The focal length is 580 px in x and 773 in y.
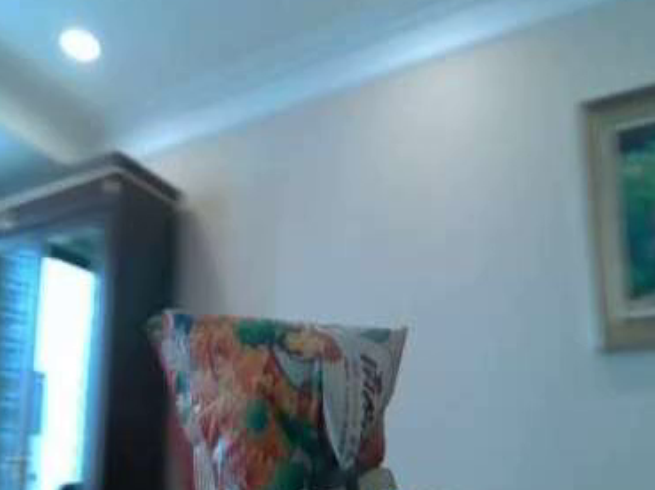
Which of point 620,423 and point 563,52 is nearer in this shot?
point 620,423

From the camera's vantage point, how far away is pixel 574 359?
189.6 cm

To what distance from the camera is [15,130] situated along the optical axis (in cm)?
283.6

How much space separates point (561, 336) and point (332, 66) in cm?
129.3

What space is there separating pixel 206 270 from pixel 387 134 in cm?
96.9

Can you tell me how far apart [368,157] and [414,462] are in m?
0.946

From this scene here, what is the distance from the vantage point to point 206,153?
2.877 metres

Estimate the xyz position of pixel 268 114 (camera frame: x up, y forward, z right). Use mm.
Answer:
(454, 2737, -279)

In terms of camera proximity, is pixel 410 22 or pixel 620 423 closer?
pixel 620 423

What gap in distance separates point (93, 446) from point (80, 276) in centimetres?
61.7

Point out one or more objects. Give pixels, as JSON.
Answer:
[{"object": "printed wrapper", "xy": [277, 402]}]

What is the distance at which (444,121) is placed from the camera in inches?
90.57

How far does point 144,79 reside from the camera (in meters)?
2.878

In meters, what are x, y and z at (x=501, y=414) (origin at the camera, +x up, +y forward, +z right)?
(-0.435, 1.960, 0.590)

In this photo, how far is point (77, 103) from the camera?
3.029 meters

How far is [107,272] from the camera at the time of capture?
2390 mm

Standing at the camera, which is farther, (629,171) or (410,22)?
(410,22)

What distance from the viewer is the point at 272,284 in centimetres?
251.3
